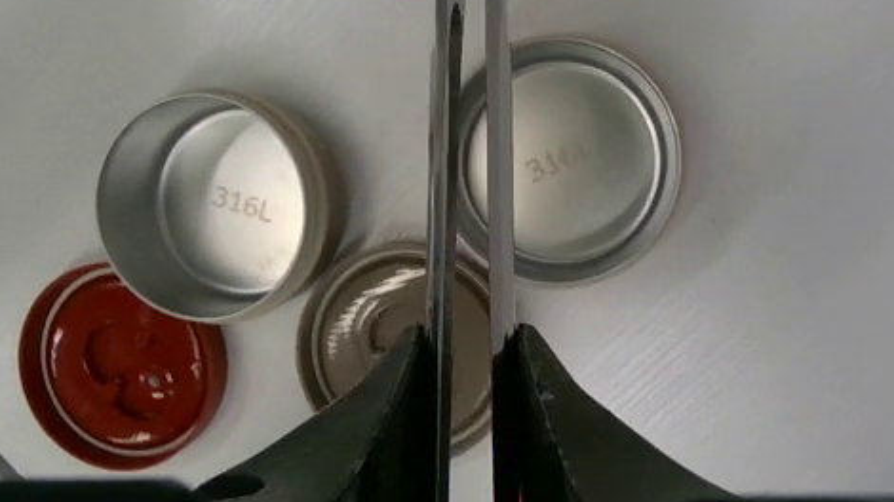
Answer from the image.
Trimming the image from the bottom edge upward, which of the red lid @ (120, 377) or the brown lid @ (369, 297) stays visible longer? Answer: the brown lid
If a cursor moved straight across the picture from right to left, would it pass the brown lid @ (369, 297) before the red lid @ (120, 377)? Answer: yes
If the brown lid @ (369, 297) and the red lid @ (120, 377) traded places, would the brown lid @ (369, 297) end up to the right or left of the red lid @ (120, 377)? Answer: left
Does a leftward nudge carry the metal bowl @ (217, 187) toward the centre or away from the centre of the image? Answer: away from the centre
